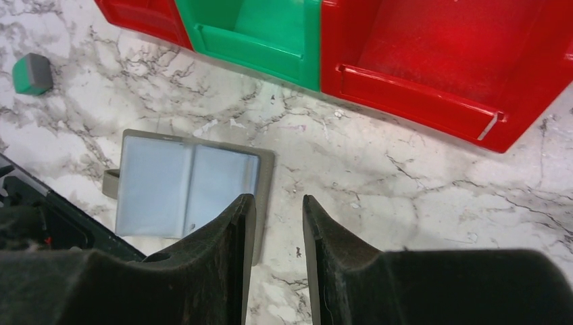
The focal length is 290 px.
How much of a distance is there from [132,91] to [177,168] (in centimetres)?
12.0

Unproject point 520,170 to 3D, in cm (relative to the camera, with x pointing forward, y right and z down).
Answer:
(18.9, 15.2, 0.4)

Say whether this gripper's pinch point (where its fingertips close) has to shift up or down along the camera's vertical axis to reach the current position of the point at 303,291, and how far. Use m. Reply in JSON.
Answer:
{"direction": "down", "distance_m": 0.091}

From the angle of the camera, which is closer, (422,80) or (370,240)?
(422,80)

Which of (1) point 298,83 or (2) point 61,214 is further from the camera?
(2) point 61,214

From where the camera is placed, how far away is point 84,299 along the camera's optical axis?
32 mm

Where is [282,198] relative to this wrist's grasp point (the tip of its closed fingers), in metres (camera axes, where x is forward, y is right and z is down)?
(0.108, 0.000, 0.011)

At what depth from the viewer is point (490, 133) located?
16.3cm

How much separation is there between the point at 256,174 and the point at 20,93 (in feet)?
1.22

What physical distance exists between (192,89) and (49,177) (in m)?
0.27

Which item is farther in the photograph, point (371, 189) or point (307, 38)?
point (371, 189)

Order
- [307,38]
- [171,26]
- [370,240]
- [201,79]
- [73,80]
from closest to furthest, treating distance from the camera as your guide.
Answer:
[307,38], [370,240], [171,26], [201,79], [73,80]

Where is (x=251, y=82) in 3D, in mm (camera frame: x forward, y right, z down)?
(266, -34, -74)

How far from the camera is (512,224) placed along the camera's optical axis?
0.628ft

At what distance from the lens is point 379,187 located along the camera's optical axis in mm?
225

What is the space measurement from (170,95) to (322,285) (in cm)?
29.1

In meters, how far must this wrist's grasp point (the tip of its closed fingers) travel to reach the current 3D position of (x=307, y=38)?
0.10

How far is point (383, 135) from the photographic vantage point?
223 mm

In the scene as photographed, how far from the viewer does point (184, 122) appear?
0.978 feet

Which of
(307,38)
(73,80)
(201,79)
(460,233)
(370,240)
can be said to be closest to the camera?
(307,38)

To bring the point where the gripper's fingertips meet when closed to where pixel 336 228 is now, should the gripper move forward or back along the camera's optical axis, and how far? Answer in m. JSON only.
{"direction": "back", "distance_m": 0.051}

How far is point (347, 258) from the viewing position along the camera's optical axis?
72mm

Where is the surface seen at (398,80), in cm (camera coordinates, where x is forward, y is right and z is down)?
(17.2, 6.5, -4.9)

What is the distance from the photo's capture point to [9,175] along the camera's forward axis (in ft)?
1.41

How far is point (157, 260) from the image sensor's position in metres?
0.07

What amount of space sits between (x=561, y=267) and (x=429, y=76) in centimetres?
14.7

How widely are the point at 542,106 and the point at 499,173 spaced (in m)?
0.07
